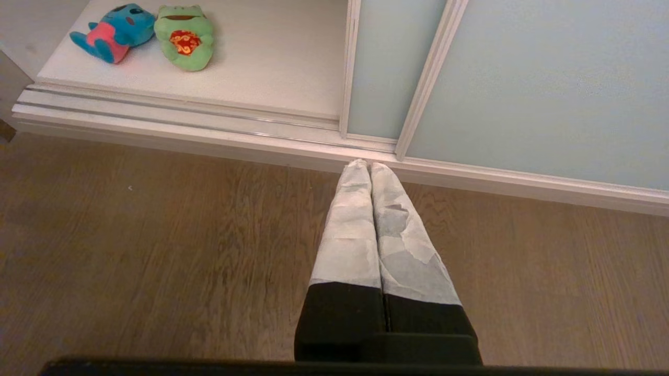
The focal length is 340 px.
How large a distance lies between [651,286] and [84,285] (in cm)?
126.7

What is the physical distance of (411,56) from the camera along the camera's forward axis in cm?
55.3

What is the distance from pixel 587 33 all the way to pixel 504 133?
0.227 metres

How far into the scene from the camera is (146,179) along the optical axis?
80.4 cm

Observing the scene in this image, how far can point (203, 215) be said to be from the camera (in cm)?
77.2

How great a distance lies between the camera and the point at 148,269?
2.346ft

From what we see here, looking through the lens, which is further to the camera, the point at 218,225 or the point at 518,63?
the point at 218,225

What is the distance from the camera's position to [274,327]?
26.83 inches

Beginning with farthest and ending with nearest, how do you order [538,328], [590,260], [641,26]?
[590,260] > [538,328] > [641,26]

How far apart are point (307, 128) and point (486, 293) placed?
55.3 cm

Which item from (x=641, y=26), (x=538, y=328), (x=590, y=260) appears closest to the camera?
(x=641, y=26)

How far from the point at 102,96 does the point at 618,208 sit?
51.98 inches

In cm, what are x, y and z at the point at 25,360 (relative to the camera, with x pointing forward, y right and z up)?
(63.0, -59.0, -32.2)

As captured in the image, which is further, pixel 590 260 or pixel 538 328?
pixel 590 260

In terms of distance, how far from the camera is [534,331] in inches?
27.97

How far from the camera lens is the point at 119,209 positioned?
0.768m

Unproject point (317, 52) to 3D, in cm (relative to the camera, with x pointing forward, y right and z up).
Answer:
(88.7, -5.1, 36.7)

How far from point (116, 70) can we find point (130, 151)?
20.8cm

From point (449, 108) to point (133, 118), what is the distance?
0.715 metres

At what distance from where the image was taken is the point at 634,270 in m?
0.789

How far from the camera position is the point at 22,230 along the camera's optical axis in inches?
28.95

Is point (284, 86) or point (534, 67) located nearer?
point (534, 67)

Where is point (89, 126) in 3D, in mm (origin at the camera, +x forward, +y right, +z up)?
(793, -592, 155)
